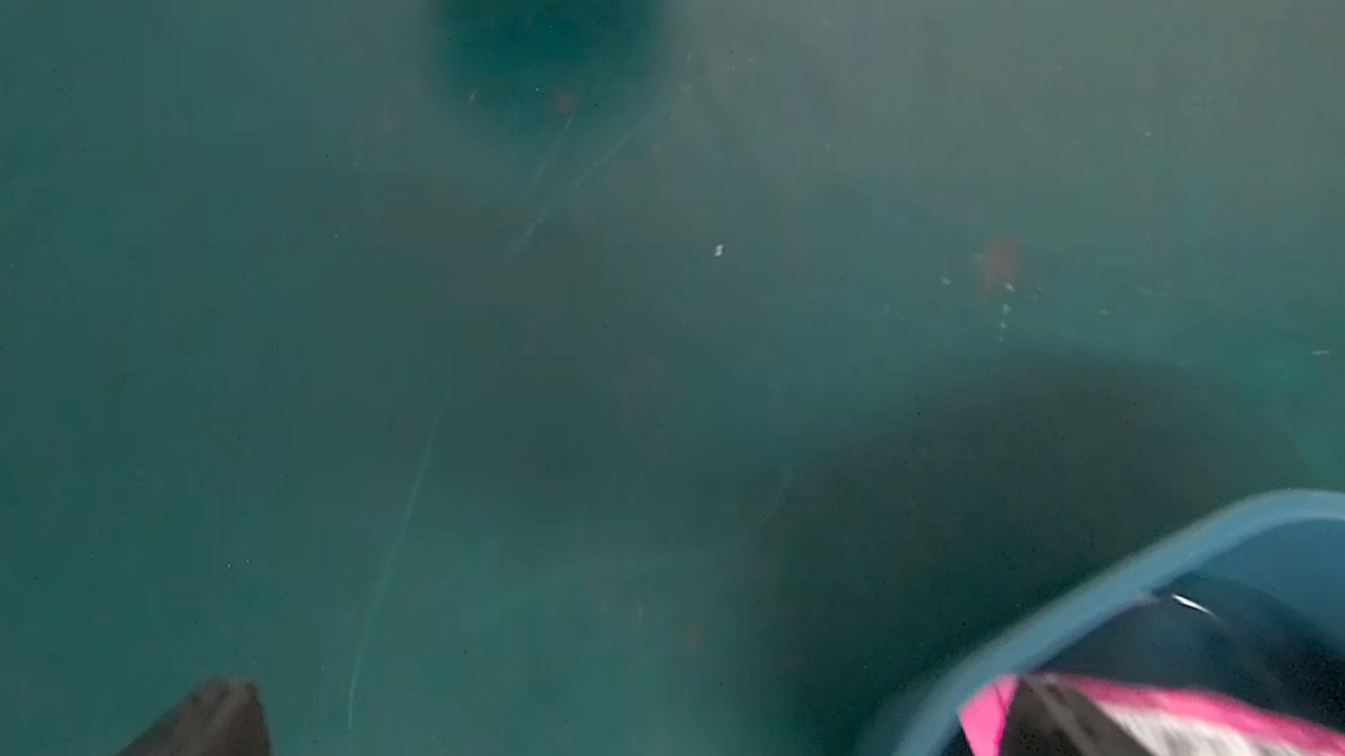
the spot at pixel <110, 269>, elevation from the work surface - 0.000 metres
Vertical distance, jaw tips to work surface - 0.130 metres
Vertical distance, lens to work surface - 0.237 metres
